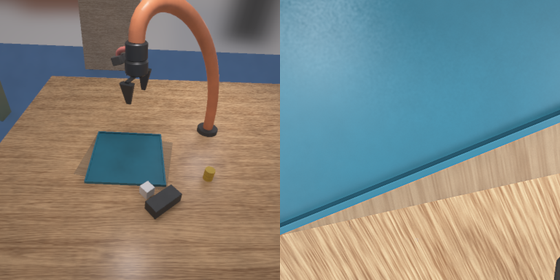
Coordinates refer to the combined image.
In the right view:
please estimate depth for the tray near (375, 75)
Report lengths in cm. 35.0 cm
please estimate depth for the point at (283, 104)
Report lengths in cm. 34.8 cm
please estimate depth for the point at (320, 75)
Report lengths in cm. 34.5 cm
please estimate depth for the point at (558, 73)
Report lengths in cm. 36.6 cm
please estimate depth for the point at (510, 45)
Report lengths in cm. 35.4 cm
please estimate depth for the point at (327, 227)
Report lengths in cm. 39.0 cm
